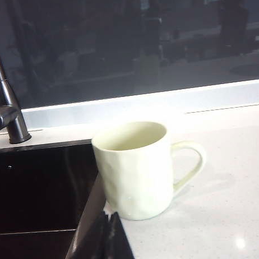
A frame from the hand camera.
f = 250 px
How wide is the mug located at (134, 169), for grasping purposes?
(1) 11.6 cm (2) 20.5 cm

1

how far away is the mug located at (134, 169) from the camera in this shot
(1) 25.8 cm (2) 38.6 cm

1

